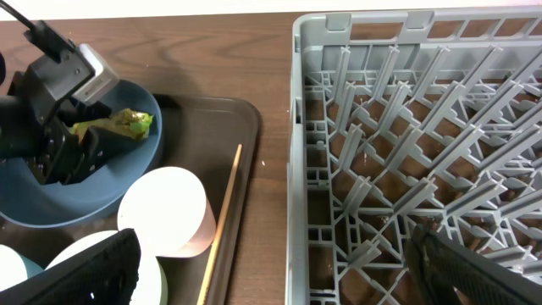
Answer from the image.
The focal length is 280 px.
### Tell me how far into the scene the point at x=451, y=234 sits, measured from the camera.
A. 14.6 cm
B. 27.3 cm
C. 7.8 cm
B. 27.3 cm

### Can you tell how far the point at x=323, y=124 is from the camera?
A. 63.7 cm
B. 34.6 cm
B. 34.6 cm

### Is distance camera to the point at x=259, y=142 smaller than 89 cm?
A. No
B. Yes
B. Yes

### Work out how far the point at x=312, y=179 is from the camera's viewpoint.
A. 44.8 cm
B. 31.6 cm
B. 31.6 cm

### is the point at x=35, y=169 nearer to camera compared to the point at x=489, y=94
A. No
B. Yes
B. Yes

